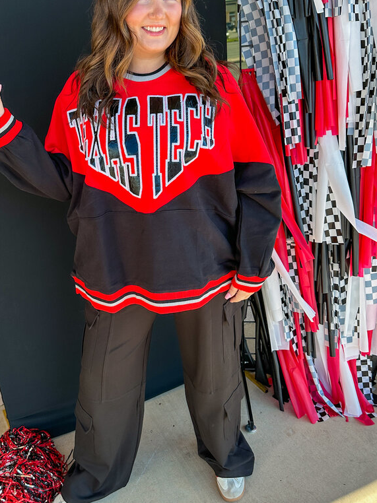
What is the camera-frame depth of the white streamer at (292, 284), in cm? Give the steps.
Edge pixels: (272, 254), (313, 320)
Physical size across the view: about 30.4 cm
Size in the image = sqrt((313 - 272)^2 + (320 - 254)^2) = 78 px
Focal length: about 460 px
Distance from the camera = focal length * physical size / size in the image = 460 * 30.4 / 78 = 179.3 cm
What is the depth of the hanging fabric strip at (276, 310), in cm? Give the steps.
Edge pixels: (273, 271), (285, 350)
Physical size across the view: about 32.1 cm
Size in the image = sqrt((285 - 273)^2 + (350 - 271)^2) = 80 px
Distance from the camera = focal length * physical size / size in the image = 460 * 32.1 / 80 = 184.6 cm
